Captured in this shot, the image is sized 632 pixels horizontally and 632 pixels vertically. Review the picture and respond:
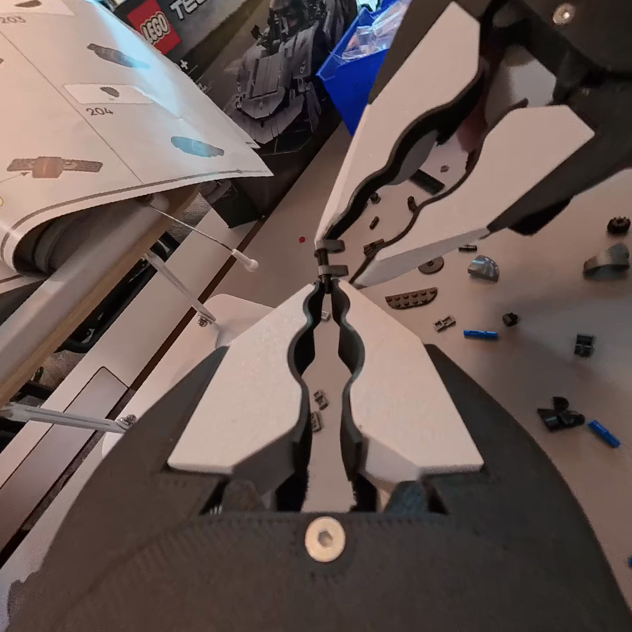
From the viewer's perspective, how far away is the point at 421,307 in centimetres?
28.5

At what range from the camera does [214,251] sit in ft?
1.681

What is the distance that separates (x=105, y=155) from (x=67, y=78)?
0.072 m

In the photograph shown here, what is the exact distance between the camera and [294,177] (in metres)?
0.528

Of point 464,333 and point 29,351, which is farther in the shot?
point 464,333

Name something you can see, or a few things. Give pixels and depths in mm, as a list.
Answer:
- pale table (566, 348): 214 mm
- open instruction booklet (70, 100): 218 mm
- dark printed set box (260, 59): 432 mm

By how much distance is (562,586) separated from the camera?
4.5 cm

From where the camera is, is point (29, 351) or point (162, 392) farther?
point (162, 392)

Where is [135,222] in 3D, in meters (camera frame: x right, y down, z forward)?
(-0.124, -0.065, 0.225)

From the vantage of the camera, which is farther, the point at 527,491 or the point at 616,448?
the point at 616,448

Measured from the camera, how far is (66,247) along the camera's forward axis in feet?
0.682

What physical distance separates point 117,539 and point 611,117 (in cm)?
16.6

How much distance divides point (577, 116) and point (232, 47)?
1.456 ft

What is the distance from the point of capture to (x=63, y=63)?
0.755 ft

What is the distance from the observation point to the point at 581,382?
0.657 feet

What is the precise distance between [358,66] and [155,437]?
498 millimetres

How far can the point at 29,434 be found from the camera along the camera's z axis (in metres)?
0.456

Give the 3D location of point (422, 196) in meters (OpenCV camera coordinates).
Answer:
(0.125, -0.139, 0.366)
